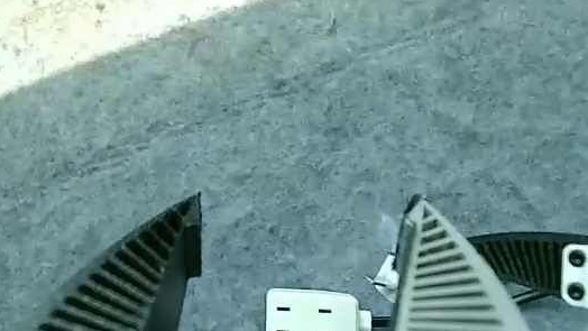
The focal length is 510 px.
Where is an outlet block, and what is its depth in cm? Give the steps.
Location: (315, 320)
Edges: (265, 318), (372, 323)
Apparent span = sqrt((372 - 265)^2 + (323 - 318)^2) = 107 px
Real span ≈ 5.6 cm
Depth = focal length * real span / apparent span = 510 * 5.6 / 107 = 26.7 cm
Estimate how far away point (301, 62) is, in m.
0.310
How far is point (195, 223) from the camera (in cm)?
12.0
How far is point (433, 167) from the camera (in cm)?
28.9
